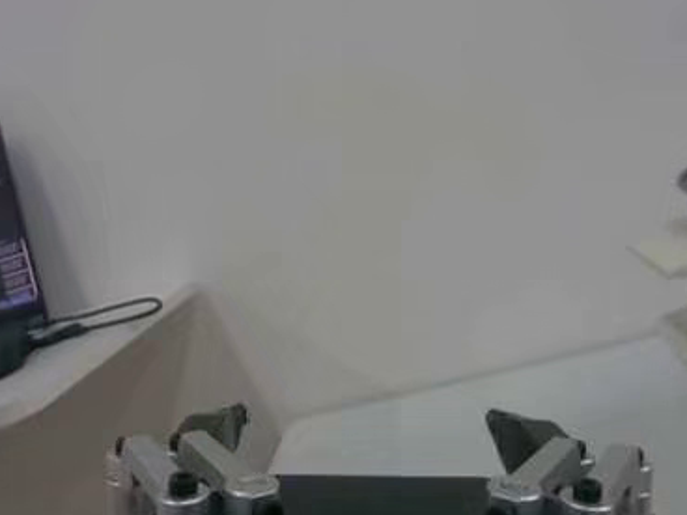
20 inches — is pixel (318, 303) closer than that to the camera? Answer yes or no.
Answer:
no
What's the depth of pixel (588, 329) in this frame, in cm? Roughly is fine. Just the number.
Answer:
71
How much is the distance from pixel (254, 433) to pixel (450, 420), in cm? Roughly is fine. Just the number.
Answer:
27
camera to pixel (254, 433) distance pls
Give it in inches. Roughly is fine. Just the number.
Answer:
31
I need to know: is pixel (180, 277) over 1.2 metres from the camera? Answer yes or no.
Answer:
no
